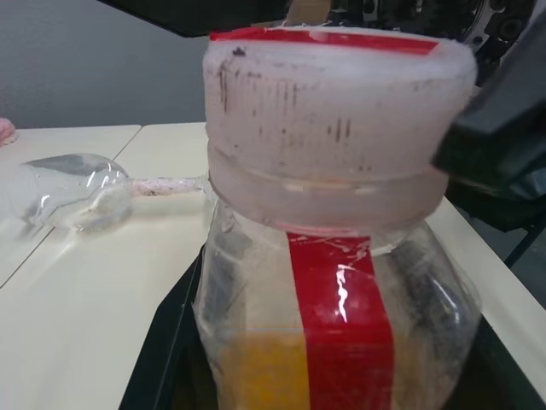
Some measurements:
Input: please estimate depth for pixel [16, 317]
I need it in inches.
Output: About 9.3 in.
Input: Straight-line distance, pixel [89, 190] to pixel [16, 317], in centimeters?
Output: About 11.3 cm.
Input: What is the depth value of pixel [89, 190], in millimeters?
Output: About 298 mm.
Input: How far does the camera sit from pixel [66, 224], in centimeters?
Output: About 31.1 cm.
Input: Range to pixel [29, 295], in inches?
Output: About 9.9 in.
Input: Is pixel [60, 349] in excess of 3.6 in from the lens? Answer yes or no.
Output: Yes.
